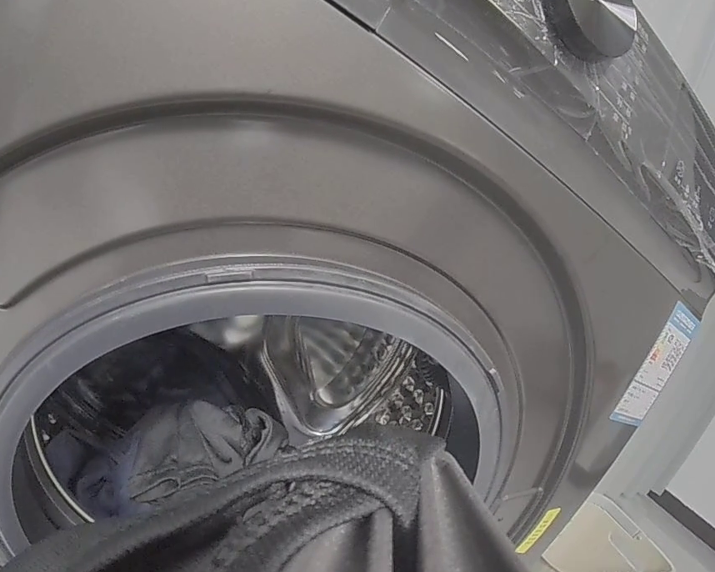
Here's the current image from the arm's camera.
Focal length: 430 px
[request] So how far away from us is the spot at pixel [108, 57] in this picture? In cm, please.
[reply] That's 12.9 centimeters.
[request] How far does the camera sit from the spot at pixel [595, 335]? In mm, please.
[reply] It's about 270 millimeters away.
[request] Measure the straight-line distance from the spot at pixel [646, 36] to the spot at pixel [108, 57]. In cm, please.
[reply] Around 28.0 centimeters.
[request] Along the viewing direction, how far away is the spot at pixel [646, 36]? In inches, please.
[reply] Estimated at 7.7 inches.
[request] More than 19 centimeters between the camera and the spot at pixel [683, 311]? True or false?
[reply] True.
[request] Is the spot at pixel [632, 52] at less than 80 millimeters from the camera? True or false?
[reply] False.
